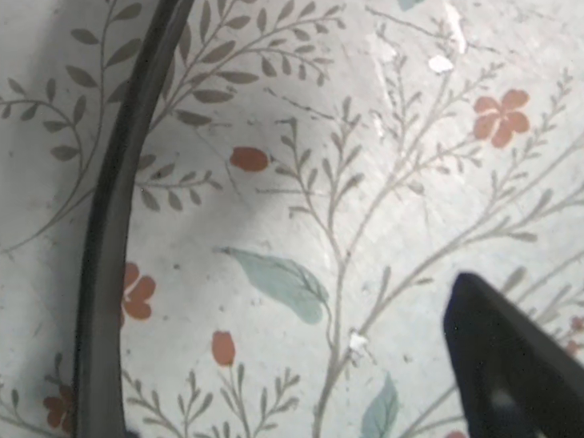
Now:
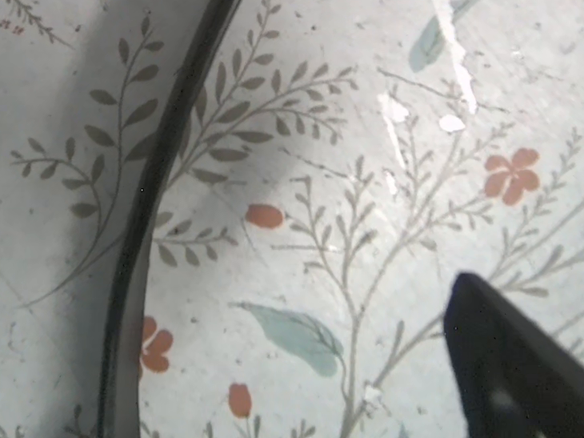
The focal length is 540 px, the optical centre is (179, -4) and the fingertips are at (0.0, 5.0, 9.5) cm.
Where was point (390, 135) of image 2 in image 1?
[377, 76]
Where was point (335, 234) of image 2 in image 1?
[321, 177]
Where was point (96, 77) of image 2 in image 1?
[78, 15]
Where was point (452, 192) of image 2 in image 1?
[440, 134]
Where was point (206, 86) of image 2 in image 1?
[189, 25]
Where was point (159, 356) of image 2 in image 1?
[141, 303]
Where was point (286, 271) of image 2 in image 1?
[271, 215]
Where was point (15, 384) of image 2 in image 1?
out of view
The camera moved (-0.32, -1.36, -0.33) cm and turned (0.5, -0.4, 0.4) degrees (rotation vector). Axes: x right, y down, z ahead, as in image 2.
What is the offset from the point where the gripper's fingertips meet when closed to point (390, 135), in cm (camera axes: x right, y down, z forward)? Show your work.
In image 1: (377, 76)
Lens distortion: small
Corrected for the turn = (377, 76) rotated by (-0.5, 0.4, -0.4) degrees = (382, 80)
Parallax in y = 80 - 135 = -55 px
Pixels from centre = 80 - (-4) = 84 px
Depth = (focal length · move down - pixels from centre · move ahead) / parallax = (540 · (-1.36) - 84 · (-0.33)) / (-55) = (-734.4 - (-27.72)) / (-55) = -706.68 / (-55) = 12.8 cm
Right of the camera ≈ 5.0 cm
Down from the camera ≈ 3.1 cm
Offset = (right, down, depth) - fingertips = (5.0, 3.1, 12.8) - (0.0, 5.0, 9.5) = (5.0, -1.9, 3.3) cm
Between the fingers? no
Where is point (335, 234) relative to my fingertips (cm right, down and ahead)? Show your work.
In image 1: (321, 177)
Lens distortion: small
Corrected for the turn = (321, 177) rotated by (-0.5, 0.4, -0.4) degrees = (327, 182)
Parallax in y = 182 - 234 = -52 px
Pixels from centre = 182 - (-4) = 186 px
Depth = (focal length · move down - pixels from centre · move ahead) / parallax = (540 · (-1.36) - 186 · (-0.33)) / (-52) = (-734.4 - (-61.38)) / (-52) = -673.02 / (-52) = 12.9 cm
Right of the camera ≈ 3.7 cm
Down from the camera ≈ 5.3 cm
Offset = (right, down, depth) - fingertips = (3.7, 5.3, 12.9) - (0.0, 5.0, 9.5) = (3.7, 0.3, 3.4) cm
Between the fingers? no
